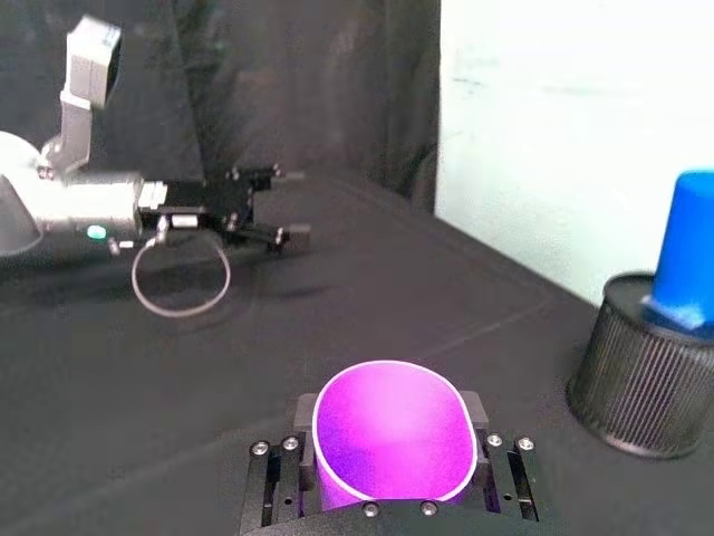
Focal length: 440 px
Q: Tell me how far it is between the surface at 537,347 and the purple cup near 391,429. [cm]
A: about 27.3 centimeters
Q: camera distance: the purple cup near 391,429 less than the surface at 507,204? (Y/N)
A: Y
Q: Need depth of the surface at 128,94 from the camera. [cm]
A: about 70.3 centimeters
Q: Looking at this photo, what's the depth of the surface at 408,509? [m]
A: about 0.103 meters
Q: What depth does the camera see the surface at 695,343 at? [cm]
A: about 25.3 centimeters
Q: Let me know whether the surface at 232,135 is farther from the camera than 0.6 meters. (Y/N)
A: Y
